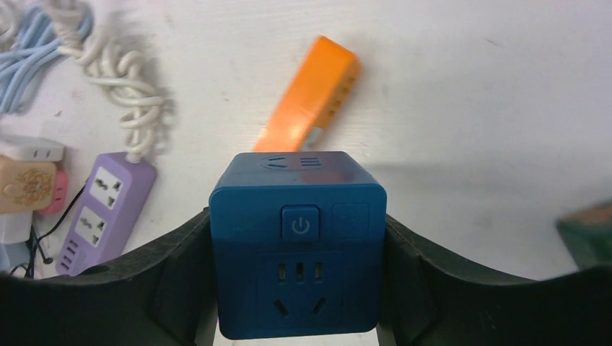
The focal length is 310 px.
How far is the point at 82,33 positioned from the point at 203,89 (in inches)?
6.27

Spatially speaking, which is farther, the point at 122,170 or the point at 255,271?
the point at 122,170

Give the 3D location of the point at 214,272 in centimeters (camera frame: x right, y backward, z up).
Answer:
(-3.1, -11.0, -3.5)

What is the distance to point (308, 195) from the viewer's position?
0.098 metres

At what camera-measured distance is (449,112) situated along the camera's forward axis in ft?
0.812

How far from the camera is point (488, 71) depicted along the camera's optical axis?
23.8 cm

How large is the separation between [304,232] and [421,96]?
0.652ft

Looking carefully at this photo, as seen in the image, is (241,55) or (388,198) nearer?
(388,198)

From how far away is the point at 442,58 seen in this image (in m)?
0.247

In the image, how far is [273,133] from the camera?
0.242 metres

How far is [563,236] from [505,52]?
141 mm

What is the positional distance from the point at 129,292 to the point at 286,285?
5.4 cm

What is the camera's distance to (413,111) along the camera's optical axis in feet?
0.840

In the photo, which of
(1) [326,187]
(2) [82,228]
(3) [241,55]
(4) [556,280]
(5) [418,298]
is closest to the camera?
(4) [556,280]

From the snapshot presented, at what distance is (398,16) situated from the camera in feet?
0.840

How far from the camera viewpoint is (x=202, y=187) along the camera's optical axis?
322 millimetres

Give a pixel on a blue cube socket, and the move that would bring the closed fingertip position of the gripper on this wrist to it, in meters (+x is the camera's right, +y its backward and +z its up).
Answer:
[297, 238], offset (0.001, 0.050, -0.003)

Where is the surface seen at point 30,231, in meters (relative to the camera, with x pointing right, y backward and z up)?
(-0.359, -0.406, -0.078)
